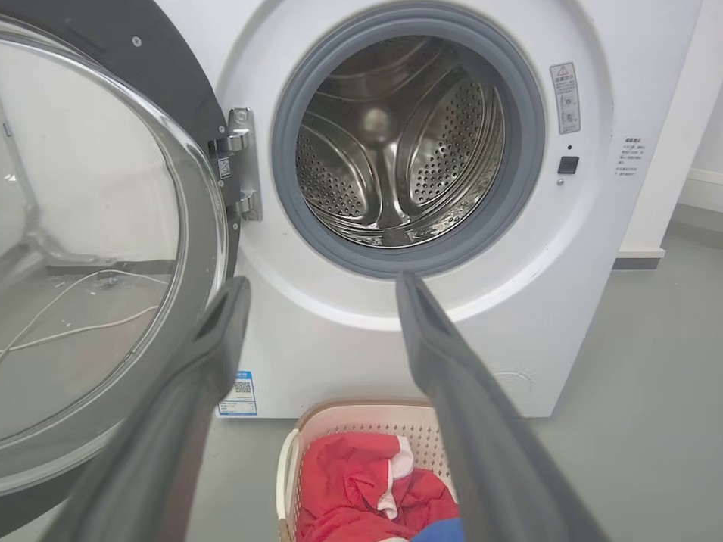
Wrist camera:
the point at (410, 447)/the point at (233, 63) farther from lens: point at (410, 447)
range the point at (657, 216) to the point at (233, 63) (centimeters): 130.9
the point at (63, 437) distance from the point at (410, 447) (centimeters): 46.0
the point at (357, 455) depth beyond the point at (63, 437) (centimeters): 26.4
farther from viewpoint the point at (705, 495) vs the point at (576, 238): point at (705, 495)
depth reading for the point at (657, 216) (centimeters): 116.8
